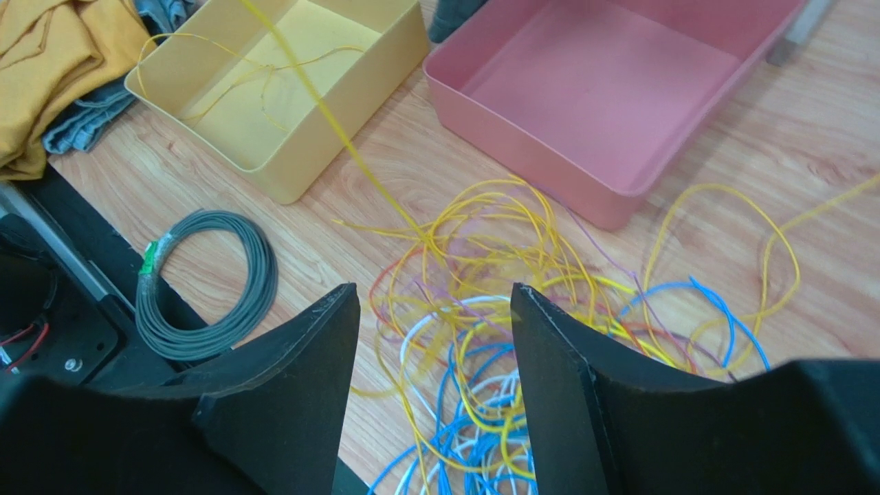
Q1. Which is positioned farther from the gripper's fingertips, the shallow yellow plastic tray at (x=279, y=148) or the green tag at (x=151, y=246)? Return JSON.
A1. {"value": "green tag"}

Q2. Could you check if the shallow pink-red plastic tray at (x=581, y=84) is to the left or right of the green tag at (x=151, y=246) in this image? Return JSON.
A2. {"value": "right"}

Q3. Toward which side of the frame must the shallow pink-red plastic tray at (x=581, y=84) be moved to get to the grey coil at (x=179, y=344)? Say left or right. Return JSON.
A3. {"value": "left"}

